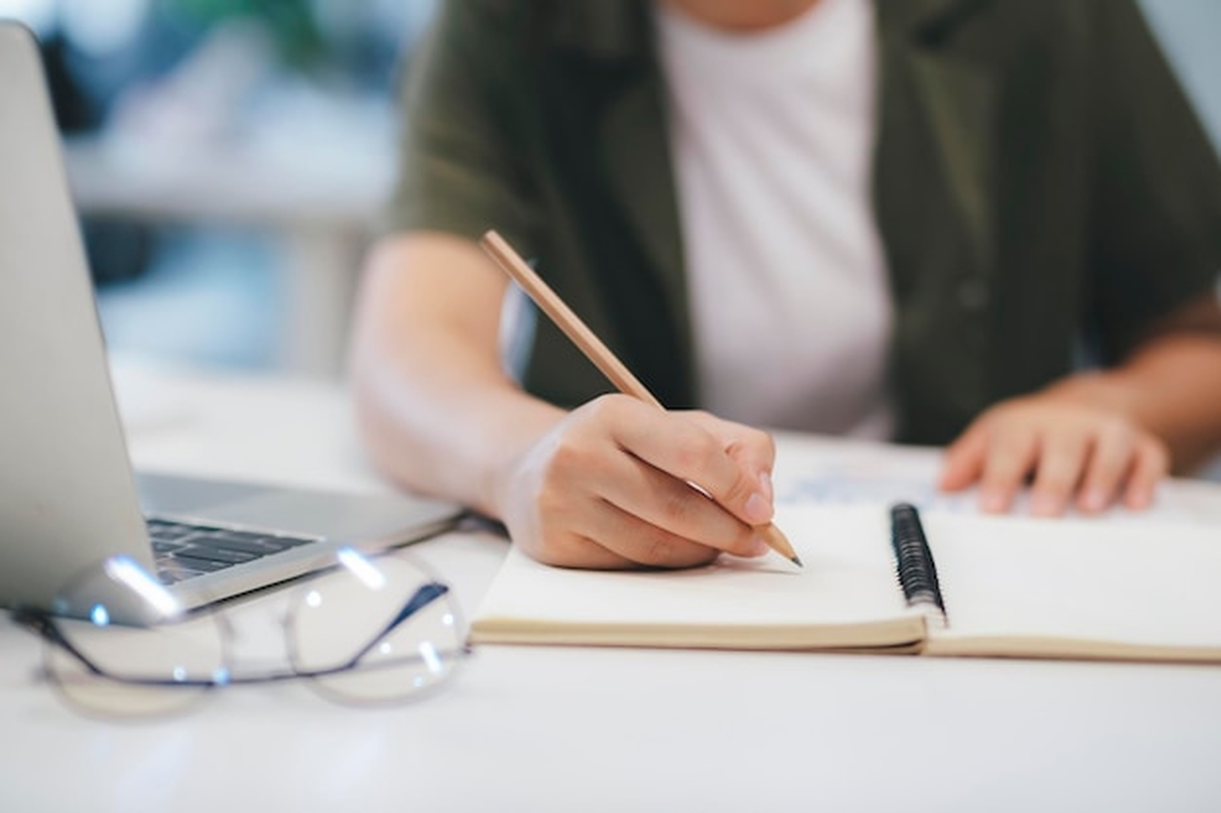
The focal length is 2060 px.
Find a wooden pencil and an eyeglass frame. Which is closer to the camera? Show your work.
Wooden pencil: pixel (597, 351), depth ≈ 74.3 cm
Eyeglass frame: pixel (229, 679), depth ≈ 65.8 cm
Compare the depths: 65.8 < 74.3
Closer to the camera: eyeglass frame
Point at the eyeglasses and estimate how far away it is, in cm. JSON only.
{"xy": [196, 650], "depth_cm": 67.3}
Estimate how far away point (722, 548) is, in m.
0.732
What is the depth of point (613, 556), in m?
0.743
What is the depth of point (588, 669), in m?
0.674
